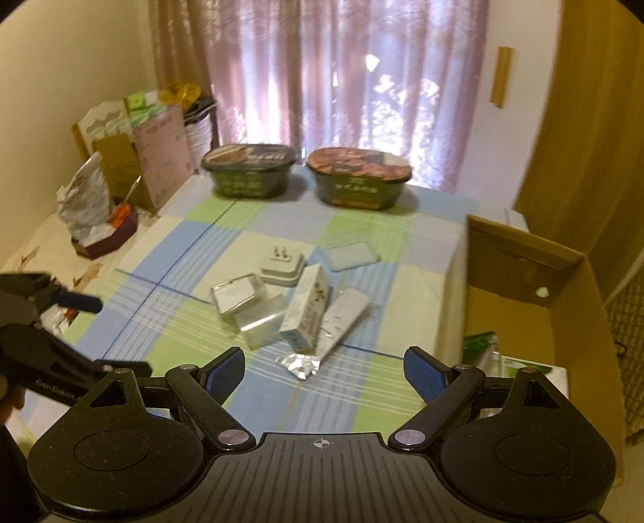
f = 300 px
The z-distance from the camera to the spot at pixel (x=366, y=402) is 332 mm.
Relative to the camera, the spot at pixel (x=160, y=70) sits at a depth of 1342 mm.
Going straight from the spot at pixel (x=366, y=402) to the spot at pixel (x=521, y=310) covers 301 mm.
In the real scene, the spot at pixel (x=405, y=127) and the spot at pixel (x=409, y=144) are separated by 95 mm, point to point.
